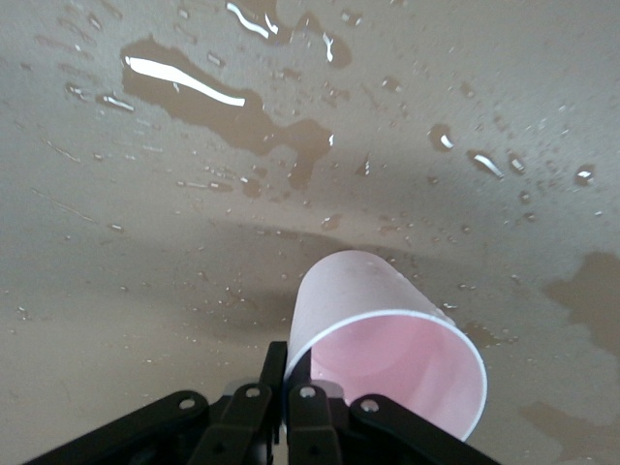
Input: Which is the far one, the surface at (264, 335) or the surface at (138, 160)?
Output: surface at (264, 335)
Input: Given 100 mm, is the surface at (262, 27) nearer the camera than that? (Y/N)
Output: N
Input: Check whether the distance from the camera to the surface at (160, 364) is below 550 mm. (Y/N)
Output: Y
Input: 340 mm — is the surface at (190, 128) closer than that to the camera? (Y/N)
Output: Y
